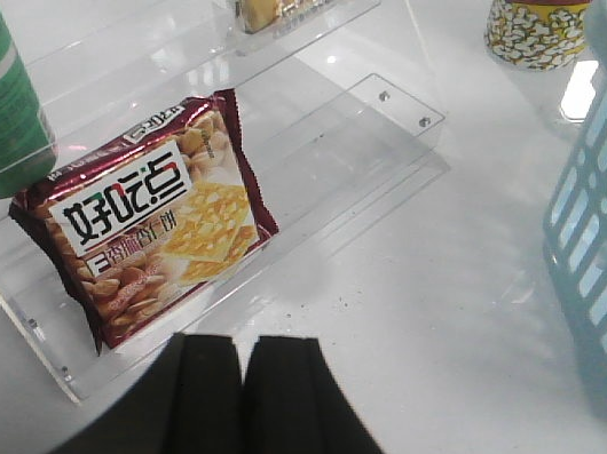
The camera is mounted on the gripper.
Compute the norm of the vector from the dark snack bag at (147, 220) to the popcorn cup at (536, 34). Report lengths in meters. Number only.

0.393

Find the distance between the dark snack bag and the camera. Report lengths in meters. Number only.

0.330

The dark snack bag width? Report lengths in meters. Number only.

0.134

